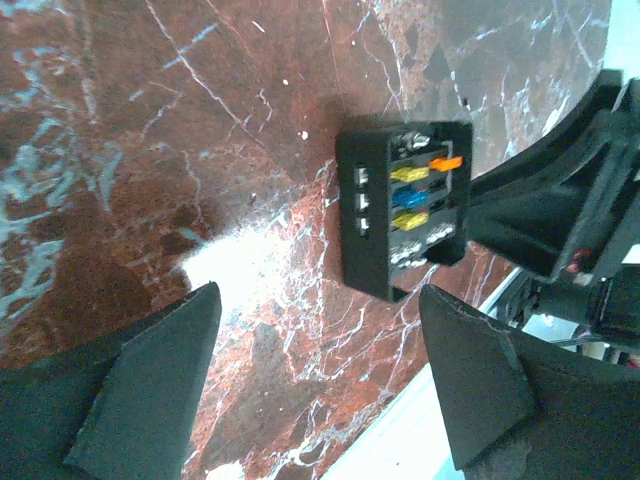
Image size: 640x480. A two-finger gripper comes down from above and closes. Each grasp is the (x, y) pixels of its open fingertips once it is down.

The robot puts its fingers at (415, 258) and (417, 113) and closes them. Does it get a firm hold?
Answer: Yes

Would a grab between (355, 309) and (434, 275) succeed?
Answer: No

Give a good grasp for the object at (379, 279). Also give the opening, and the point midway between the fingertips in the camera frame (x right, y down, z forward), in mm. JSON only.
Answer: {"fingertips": [[332, 247], [426, 216]], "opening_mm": 89, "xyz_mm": [37, -7, 226]}

